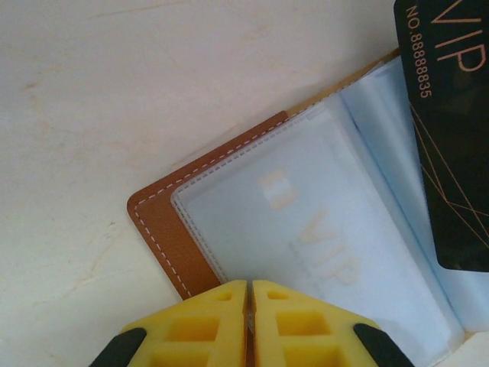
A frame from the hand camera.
What left-right and up-down translation of the end effector aligns it with the dark VIP card at <442, 34>, leaving depth alone? In cm, please. Round it. Answer in JSON. Positive means right and down.
=> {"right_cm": 5, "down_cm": -7}
How far away along the pointing direction is the dark VIP card at <442, 34> from the gripper fingertips? In cm, please. Round it. Answer in JSON.
=> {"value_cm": 2}
